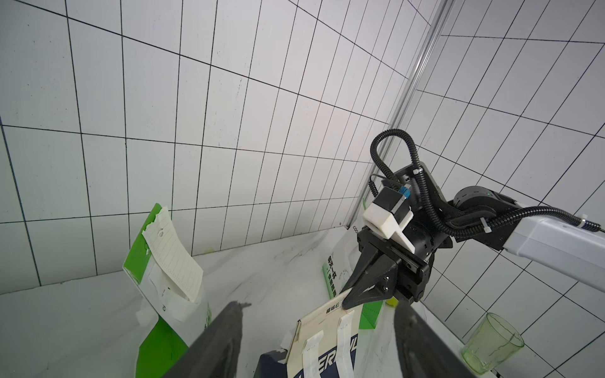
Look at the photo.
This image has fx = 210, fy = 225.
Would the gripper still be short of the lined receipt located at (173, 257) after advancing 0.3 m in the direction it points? No.
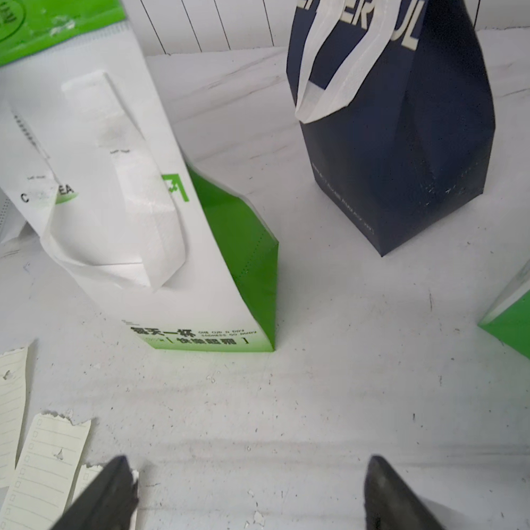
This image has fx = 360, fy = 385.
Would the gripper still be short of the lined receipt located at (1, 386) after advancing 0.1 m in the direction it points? Yes.
